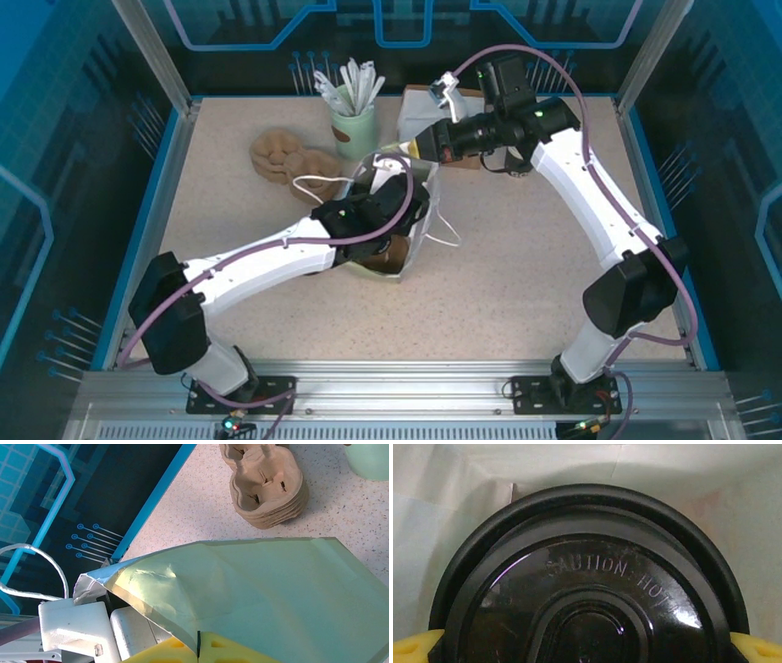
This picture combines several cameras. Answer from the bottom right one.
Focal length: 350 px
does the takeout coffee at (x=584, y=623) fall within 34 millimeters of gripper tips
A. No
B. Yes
B
